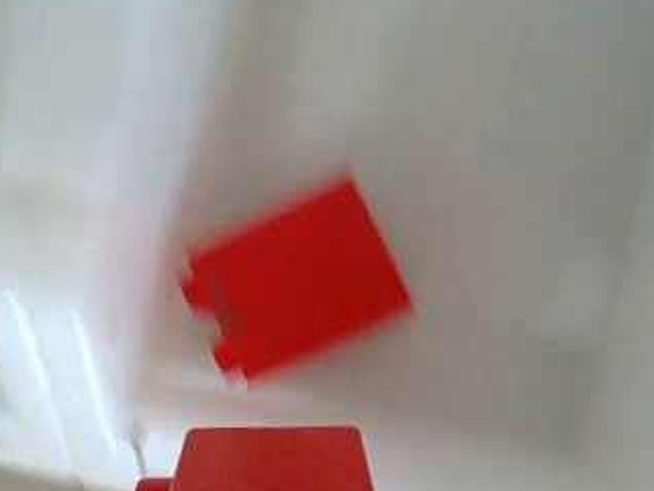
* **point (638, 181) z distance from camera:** 19.7 centimetres
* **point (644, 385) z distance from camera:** 17.9 centimetres
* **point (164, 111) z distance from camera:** 15.2 centimetres
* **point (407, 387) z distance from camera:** 19.7 centimetres
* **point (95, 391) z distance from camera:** 14.2 centimetres
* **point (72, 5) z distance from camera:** 12.8 centimetres
